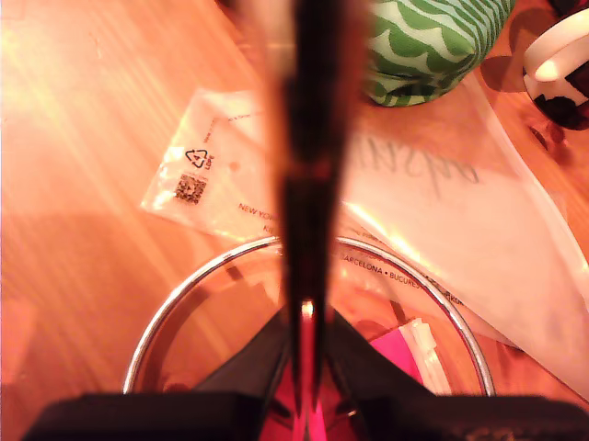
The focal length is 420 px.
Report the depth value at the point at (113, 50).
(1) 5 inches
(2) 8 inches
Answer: 2
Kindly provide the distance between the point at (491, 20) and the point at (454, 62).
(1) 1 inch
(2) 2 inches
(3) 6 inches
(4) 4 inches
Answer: 2
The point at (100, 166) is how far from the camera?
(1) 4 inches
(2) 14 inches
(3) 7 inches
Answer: 3
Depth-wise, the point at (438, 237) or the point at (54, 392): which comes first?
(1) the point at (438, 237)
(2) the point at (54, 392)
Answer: 2
